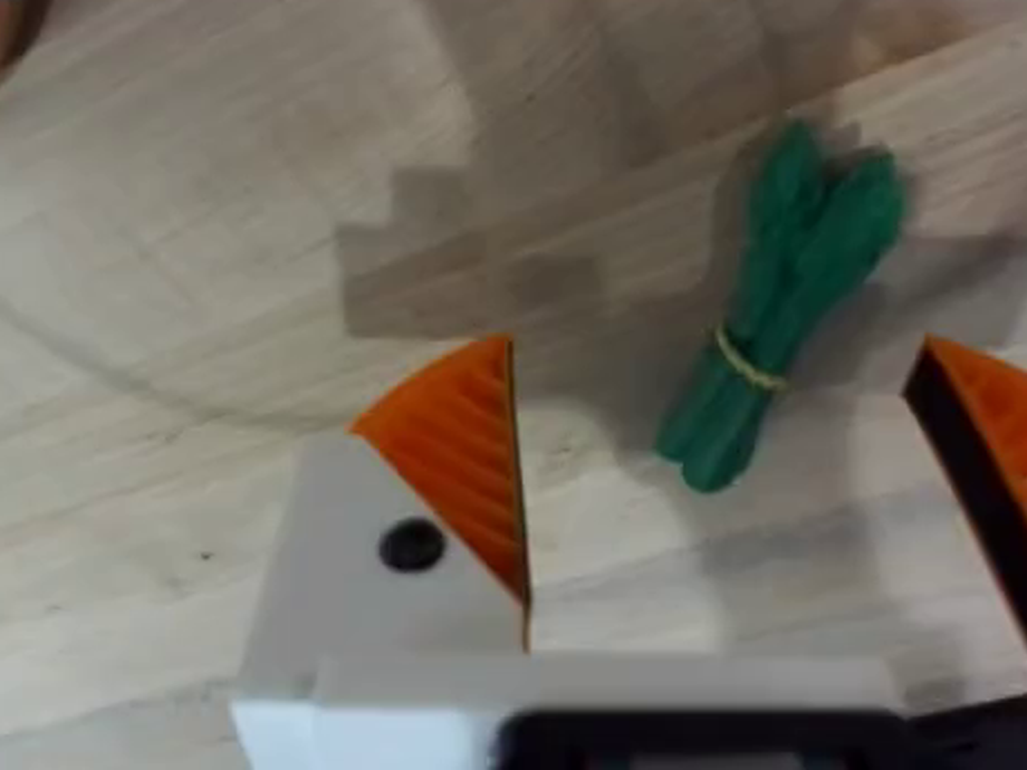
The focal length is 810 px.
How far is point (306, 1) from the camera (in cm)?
18.7
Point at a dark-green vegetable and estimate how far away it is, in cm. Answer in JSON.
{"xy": [782, 302], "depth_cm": 21.2}
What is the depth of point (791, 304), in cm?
21.1
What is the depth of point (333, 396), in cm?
24.6
